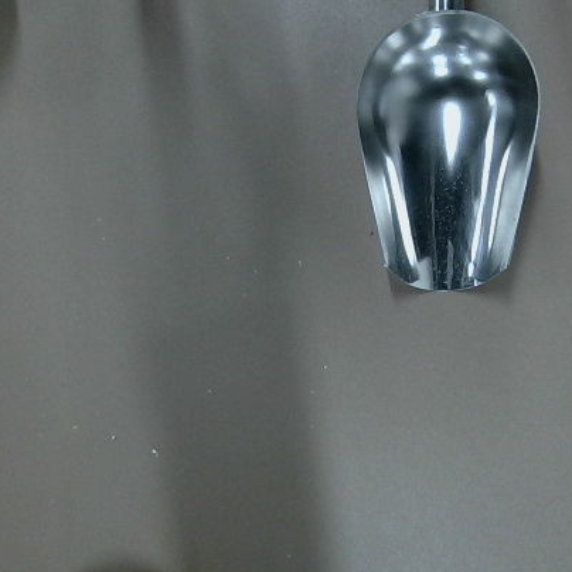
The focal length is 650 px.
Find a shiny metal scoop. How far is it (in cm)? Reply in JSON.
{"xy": [448, 88], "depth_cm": 34.7}
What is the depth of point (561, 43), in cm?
38.1
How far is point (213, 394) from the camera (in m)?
0.389
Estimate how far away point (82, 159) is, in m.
0.399
